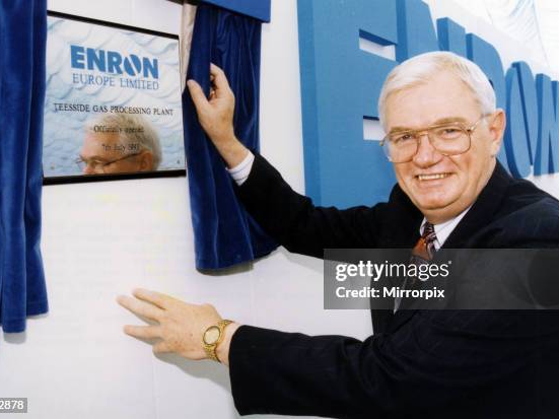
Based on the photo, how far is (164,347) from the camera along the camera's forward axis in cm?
106

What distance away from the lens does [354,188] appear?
179 cm

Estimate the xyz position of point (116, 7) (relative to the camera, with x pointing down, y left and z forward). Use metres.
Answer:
(-0.45, 0.37, 1.15)

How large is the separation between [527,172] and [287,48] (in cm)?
219

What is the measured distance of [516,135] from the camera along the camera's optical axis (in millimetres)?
3058

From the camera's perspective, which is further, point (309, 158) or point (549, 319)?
point (309, 158)

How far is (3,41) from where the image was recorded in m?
0.90

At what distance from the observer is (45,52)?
96cm

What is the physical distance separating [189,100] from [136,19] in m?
0.22

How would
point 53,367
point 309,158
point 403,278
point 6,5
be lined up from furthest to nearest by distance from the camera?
1. point 309,158
2. point 403,278
3. point 53,367
4. point 6,5

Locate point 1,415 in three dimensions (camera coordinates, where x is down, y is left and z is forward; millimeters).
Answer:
(392, 530, 976)

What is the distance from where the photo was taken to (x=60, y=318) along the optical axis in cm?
107

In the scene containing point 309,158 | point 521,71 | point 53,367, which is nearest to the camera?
point 53,367

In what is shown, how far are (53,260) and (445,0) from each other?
2307mm

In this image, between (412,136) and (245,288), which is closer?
(412,136)

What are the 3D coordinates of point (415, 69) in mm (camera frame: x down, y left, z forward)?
(-308, -299, 1147)

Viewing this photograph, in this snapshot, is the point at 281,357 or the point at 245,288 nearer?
the point at 281,357

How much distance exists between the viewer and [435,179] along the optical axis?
1.16 m

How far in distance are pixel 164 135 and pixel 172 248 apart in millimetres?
280

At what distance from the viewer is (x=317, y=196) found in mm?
1625

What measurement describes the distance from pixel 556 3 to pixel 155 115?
4033mm

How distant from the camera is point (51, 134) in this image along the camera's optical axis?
3.39 feet

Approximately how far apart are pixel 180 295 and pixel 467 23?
91.9 inches
